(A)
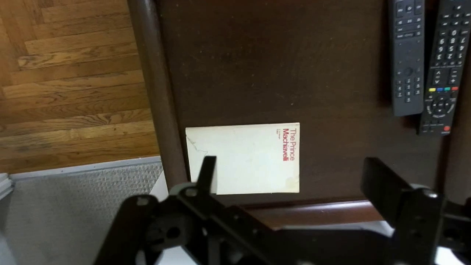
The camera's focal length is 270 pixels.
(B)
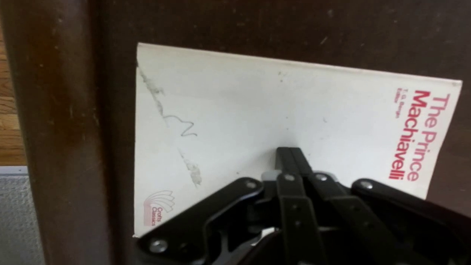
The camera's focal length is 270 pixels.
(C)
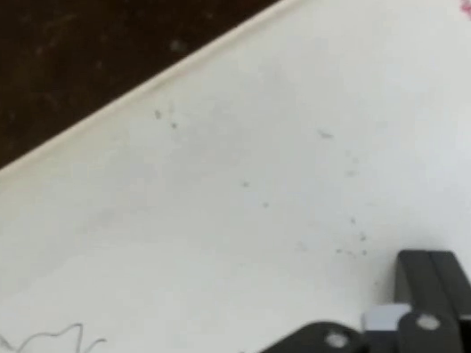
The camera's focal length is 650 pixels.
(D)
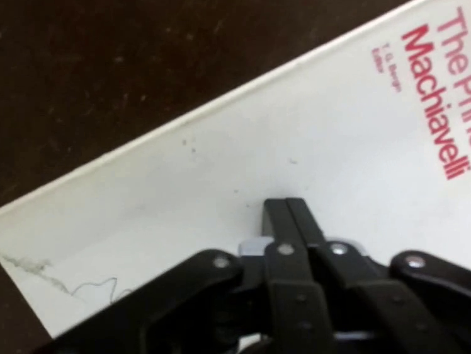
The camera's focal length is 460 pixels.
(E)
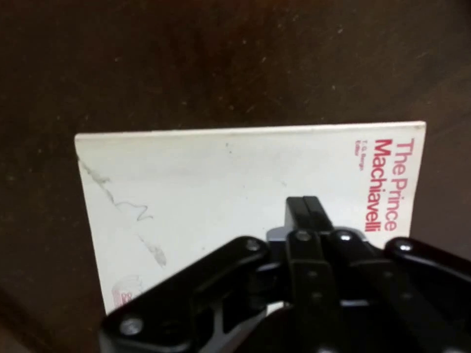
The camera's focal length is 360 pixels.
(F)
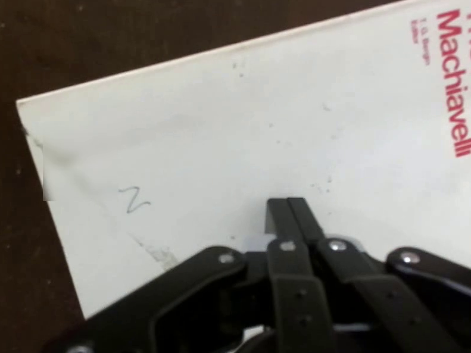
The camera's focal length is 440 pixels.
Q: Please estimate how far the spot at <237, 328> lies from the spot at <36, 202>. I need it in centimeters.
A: 9.2 centimetres or so.
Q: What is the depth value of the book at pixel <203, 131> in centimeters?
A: 17.1 centimetres.
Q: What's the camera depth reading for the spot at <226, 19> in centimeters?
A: It's about 16.7 centimetres away.
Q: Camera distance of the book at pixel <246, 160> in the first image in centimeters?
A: Estimated at 46.7 centimetres.
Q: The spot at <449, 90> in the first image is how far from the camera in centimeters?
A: I'd estimate 39.9 centimetres.
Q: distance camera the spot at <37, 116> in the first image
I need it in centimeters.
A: It's roughly 115.7 centimetres from the lens.
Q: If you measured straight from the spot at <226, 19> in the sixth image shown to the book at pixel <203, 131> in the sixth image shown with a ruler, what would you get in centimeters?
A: Approximately 4.4 centimetres.
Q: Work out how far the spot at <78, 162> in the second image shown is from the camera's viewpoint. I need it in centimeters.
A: The camera is 15.6 centimetres from the spot at <78, 162> in the second image shown.
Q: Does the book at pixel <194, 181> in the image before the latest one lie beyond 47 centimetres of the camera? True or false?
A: False.
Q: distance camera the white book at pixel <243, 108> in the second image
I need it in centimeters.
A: The white book at pixel <243, 108> in the second image sits about 16.7 centimetres away.
